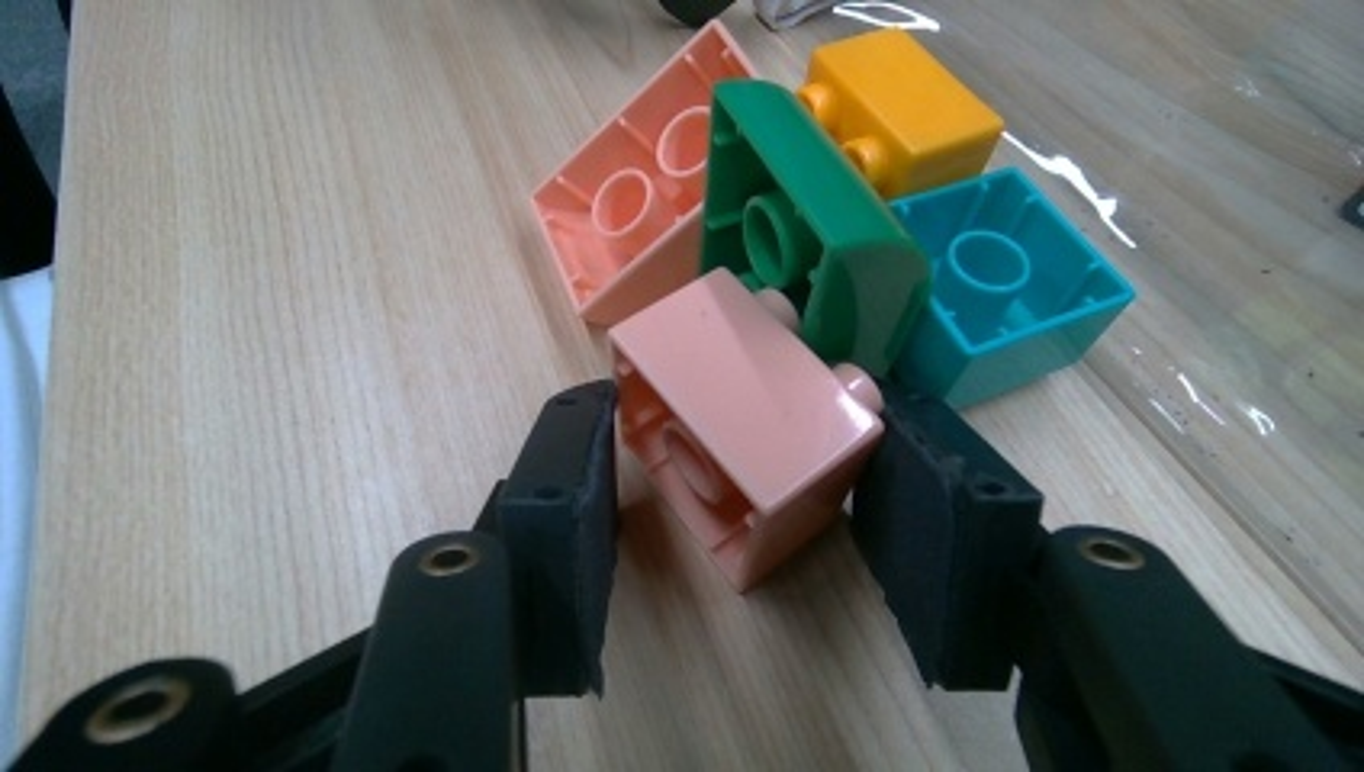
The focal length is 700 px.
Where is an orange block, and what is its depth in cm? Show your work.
Position in the image: (899, 104)
Edges: (828, 45), (963, 179)
Size in the image = sqrt((963 - 828)**2 + (179 - 45)**2) = 190 px
True size ~ 3.4 cm
Depth = focal length * true size / size in the image = 700 * 3.4 / 190 = 12.5 cm
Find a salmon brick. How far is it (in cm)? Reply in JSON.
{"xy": [635, 207], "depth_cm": 12.9}
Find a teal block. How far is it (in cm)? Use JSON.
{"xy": [1008, 281], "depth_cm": 11.3}
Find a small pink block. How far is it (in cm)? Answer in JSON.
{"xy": [747, 426], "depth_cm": 7.5}
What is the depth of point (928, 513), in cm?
7.2
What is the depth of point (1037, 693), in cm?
6.7
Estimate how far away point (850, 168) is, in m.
0.079
